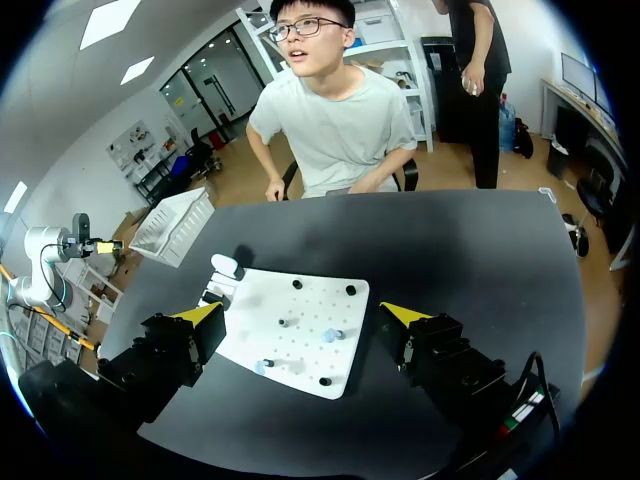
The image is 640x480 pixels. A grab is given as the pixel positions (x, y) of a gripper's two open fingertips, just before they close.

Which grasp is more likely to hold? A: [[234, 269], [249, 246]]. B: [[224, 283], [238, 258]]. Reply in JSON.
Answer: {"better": "B", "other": "finger_hits_object"}

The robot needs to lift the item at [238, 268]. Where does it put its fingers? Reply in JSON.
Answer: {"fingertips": [[218, 286], [241, 254]]}

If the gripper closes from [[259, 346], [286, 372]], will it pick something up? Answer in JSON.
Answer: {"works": false, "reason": "slips"}

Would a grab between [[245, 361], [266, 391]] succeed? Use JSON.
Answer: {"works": false, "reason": "slips"}

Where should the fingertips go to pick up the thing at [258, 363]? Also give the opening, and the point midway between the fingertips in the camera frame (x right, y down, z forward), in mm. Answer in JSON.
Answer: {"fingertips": [[256, 356], [274, 376]], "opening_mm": 40, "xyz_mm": [-57, 175, 235]}

